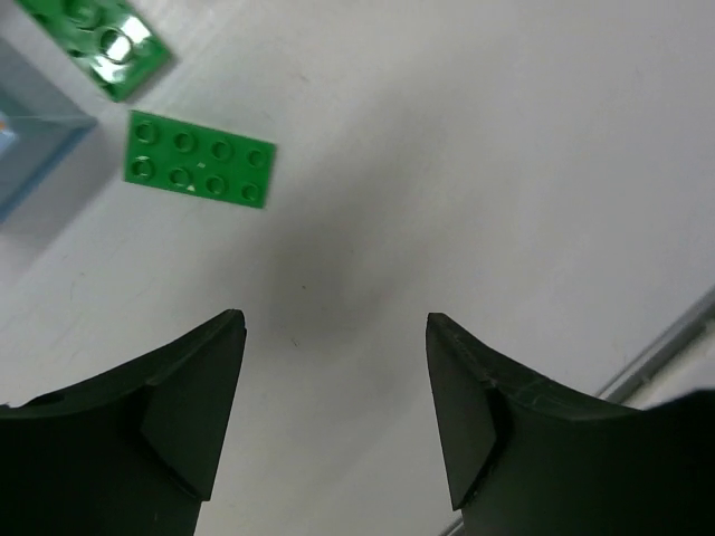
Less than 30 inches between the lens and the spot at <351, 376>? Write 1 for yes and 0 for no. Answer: 1
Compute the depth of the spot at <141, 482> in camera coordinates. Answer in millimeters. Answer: 80
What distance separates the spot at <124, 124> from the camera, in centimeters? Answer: 19.5
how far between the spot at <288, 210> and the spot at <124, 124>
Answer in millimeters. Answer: 83
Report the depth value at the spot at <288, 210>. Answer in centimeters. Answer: 22.4
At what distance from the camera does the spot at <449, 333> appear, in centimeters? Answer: 11.9
